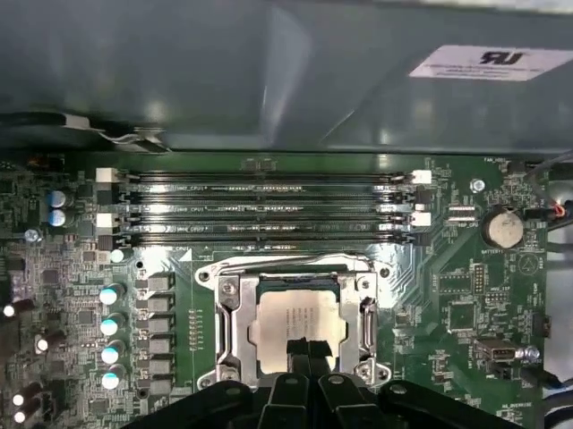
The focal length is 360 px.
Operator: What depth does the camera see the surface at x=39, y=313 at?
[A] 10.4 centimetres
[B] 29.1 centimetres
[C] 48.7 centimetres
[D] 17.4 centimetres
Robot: [D]
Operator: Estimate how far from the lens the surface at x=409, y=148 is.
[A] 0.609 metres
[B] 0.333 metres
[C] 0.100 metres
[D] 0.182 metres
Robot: [D]
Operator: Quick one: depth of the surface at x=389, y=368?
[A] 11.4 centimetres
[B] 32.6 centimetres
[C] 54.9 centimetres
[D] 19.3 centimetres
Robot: [D]
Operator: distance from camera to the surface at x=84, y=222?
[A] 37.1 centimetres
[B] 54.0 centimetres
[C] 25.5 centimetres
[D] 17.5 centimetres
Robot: [D]
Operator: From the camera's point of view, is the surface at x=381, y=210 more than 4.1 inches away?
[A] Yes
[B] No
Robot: [A]
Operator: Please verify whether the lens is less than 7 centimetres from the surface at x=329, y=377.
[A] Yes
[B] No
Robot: [B]
